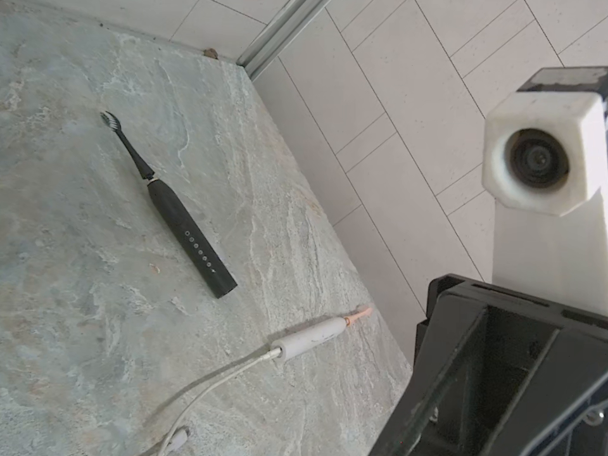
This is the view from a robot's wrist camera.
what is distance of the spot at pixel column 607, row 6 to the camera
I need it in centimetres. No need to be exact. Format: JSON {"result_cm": 49}
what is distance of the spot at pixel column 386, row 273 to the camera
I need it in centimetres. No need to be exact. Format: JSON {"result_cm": 73}
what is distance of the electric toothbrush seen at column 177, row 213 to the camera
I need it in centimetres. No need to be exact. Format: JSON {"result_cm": 49}
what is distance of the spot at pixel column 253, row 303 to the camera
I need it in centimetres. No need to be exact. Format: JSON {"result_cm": 52}
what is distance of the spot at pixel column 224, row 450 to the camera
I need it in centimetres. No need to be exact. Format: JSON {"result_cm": 41}
